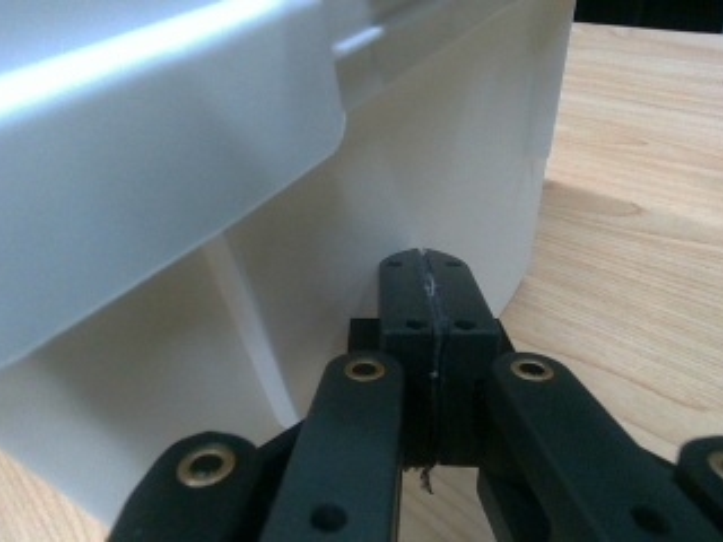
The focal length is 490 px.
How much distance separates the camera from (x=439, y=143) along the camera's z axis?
3.76 inches

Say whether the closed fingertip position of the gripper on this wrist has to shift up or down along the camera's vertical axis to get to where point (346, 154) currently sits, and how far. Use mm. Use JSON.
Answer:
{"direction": "up", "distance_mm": 25}

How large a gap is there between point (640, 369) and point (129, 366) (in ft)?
0.527

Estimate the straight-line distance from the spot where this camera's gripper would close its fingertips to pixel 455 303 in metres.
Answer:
0.029

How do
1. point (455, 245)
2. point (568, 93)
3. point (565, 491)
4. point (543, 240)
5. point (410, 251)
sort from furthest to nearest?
point (568, 93) → point (543, 240) → point (455, 245) → point (410, 251) → point (565, 491)

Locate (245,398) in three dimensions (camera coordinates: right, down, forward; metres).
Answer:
(-0.020, 0.022, 0.084)

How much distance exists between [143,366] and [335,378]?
2.6 cm

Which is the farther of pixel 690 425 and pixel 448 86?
pixel 690 425

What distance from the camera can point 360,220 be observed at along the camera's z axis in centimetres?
8.6

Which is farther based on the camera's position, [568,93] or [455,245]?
[568,93]

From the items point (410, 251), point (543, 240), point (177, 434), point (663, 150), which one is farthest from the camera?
point (663, 150)

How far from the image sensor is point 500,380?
0.068 m

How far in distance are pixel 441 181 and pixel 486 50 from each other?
27mm

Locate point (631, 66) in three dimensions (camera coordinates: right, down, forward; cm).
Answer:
(19.2, -14.5, 34.3)

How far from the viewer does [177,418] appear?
0.074 meters

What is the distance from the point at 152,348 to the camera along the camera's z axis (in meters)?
0.066

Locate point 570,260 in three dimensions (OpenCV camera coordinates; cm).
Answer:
(8.9, -0.4, 20.6)

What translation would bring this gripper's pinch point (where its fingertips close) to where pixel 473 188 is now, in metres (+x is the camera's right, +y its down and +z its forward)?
(0.017, -0.027, 0.010)

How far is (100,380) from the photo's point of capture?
62 millimetres

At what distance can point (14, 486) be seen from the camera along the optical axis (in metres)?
0.161

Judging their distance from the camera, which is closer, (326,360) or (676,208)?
(326,360)

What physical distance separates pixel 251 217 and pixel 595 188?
0.722 feet

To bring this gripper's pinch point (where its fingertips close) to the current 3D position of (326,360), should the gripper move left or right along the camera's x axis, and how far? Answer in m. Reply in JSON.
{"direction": "left", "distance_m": 0.017}

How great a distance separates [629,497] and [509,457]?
0.072 feet

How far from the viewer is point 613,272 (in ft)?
0.648

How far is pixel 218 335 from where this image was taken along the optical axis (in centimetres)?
7.4
